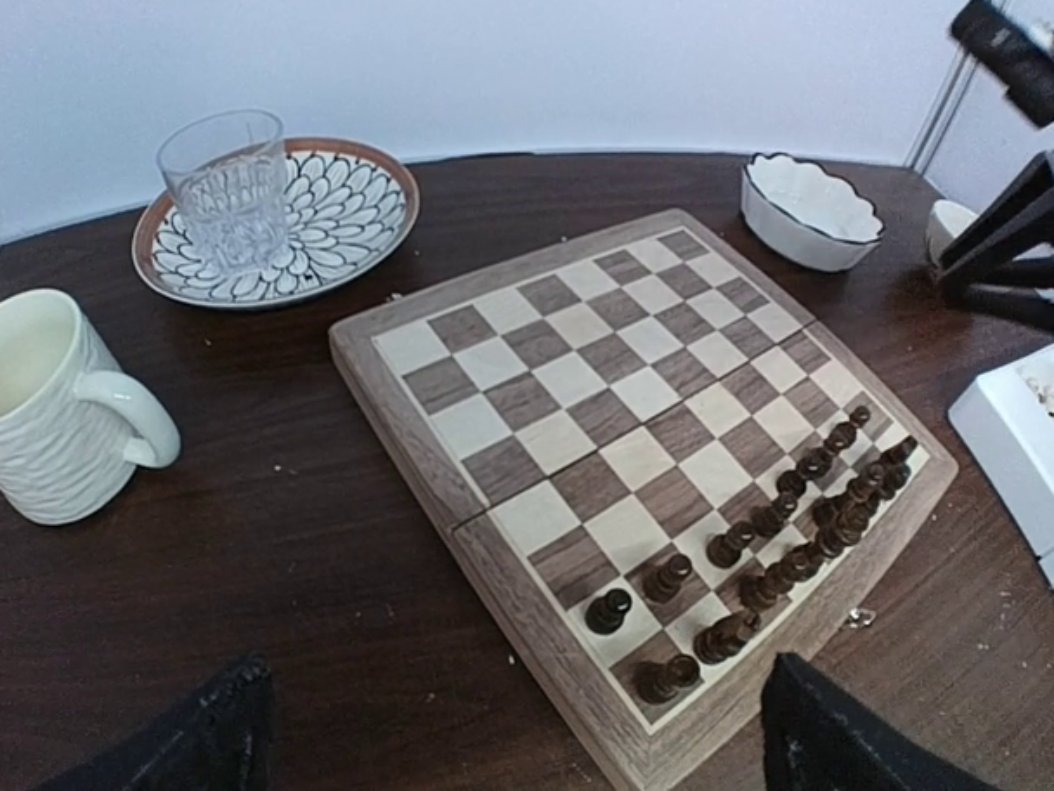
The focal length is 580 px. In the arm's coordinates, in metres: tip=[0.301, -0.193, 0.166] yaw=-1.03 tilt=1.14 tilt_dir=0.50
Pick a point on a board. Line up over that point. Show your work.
Board: at (590, 401)
Going straight down, the gripper lands at: (482, 763)
Gap right in the image ≈ 0.048 m
Gap up in the image ≈ 0.175 m
Image right, in the arm's axes = (cos(yaw), sin(yaw)) = (cos(-1.03), sin(-1.03)) = (0.515, -0.857)
Image up, in the arm's axes = (-sin(yaw), cos(yaw)) = (0.857, 0.515)
Move = gap right * image right + gap up * image up = 0.048 * (0.515, -0.857) + 0.175 * (0.857, 0.515) = (0.175, 0.049) m
Goal = tip + move = (0.301, -0.193) + (0.175, 0.049) = (0.476, -0.144) m
Length of the move = sqrt(0.175^2 + 0.049^2) = 0.182 m
Already lined up (within 0.02 m)? 0.182 >= 0.02, so no
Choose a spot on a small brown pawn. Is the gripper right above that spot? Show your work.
Small brown pawn: at (659, 682)
Going straight down, the gripper lands at: (482, 763)
Gap right in the image ≈ 0.068 m
Gap up in the image ≈ 0.029 m
Image right, in the arm's axes = (cos(yaw), sin(yaw)) = (cos(-1.03), sin(-1.03)) = (0.515, -0.857)
Image up, in the arm's axes = (-sin(yaw), cos(yaw)) = (0.857, 0.515)
Move = gap right * image right + gap up * image up = 0.068 * (0.515, -0.857) + 0.029 * (0.857, 0.515) = (0.060, -0.043) m
Goal = tip + move = (0.301, -0.193) + (0.060, -0.043) = (0.361, -0.236) m
Length of the move = sqrt(0.060^2 + (-0.043)^2) = 0.074 m
Lined up (within 0.02 m)? 0.074 >= 0.02, so no
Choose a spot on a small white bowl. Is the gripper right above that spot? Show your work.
Small white bowl: at (779, 214)
Going straight down, the gripper lands at: (482, 763)
Gap right in the image ≈ 0.219 m
Gap up in the image ≈ 0.368 m
Image right, in the arm's axes = (cos(yaw), sin(yaw)) = (cos(-1.03), sin(-1.03)) = (0.515, -0.857)
Image up, in the arm's axes = (-sin(yaw), cos(yaw)) = (0.857, 0.515)
Move = gap right * image right + gap up * image up = 0.219 * (0.515, -0.857) + 0.368 * (0.857, 0.515) = (0.428, 0.002) m
Goal = tip + move = (0.301, -0.193) + (0.428, 0.002) = (0.729, -0.191) m
Length of the move = sqrt(0.428^2 + 0.002^2) = 0.428 m
Lined up (within 0.02 m)? 0.428 >= 0.02, so no
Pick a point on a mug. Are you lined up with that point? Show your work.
Mug: at (42, 405)
Going straight down, the gripper lands at: (482, 763)
Gap right in the image ≈ -0.207 m
Gap up in the image ≈ 0.104 m
Image right, in the arm's axes = (cos(yaw), sin(yaw)) = (cos(-1.03), sin(-1.03)) = (0.515, -0.857)
Image up, in the arm's axes = (-sin(yaw), cos(yaw)) = (0.857, 0.515)
Move = gap right * image right + gap up * image up = -0.207 * (0.515, -0.857) + 0.104 * (0.857, 0.515) = (-0.017, 0.231) m
Goal = tip + move = (0.301, -0.193) + (-0.017, 0.231) = (0.284, 0.038) m
Length of the move = sqrt((-0.017)^2 + 0.231^2) = 0.232 m
Lined up (within 0.02 m)? 0.232 >= 0.02, so no
